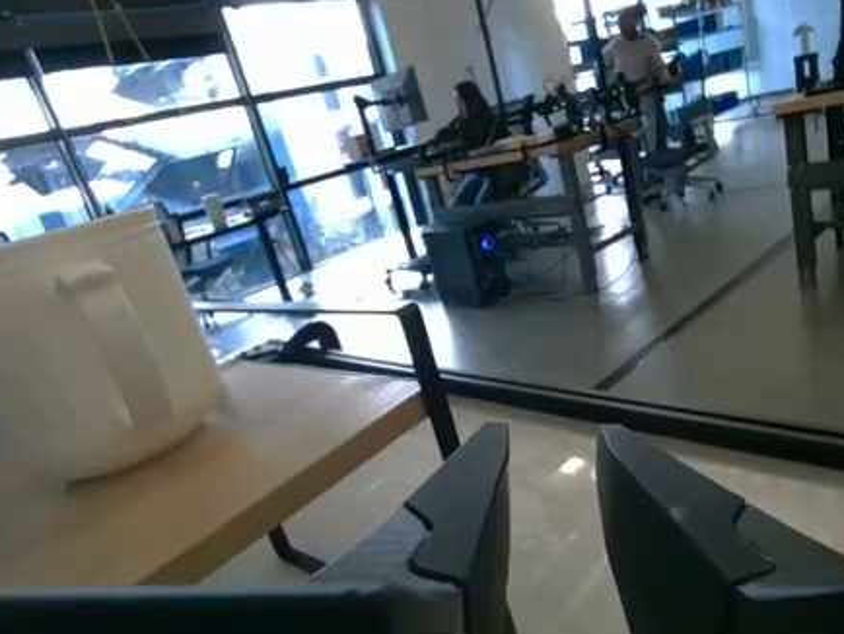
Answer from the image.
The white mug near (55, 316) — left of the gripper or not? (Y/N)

Y

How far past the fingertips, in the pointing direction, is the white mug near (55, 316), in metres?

0.100 m

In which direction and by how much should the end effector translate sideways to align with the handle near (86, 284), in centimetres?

left: 14.1 cm

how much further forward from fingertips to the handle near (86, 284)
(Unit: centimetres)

9.1 cm

